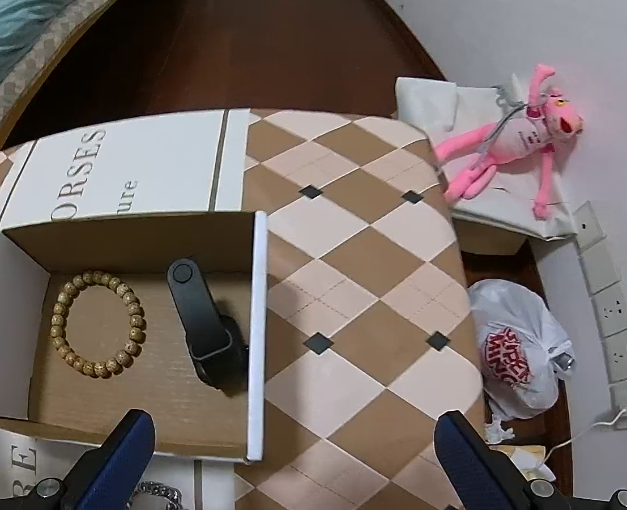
The distance from the surface at [299, 441] to the pink plush toy at [517, 140] is 70.5 cm.
The camera's distance to the box at [260, 327] comes out to 14.6 cm.
Ranking the white plastic bag at [517, 349] and the checked tablecloth at [353, 281] by depth, the farther comes out as the white plastic bag.
In the real scene, the box at [260, 327] and the surface at [184, 25] are separated by 169.4 cm, point to point.
The front-to-back separation from the surface at [299, 441] back to the paper at [70, 174] is 8.1 cm.
The Euclidean distance from the white plastic bag at [517, 349] to the checked tablecloth at [353, 281] measures 42.6 cm.
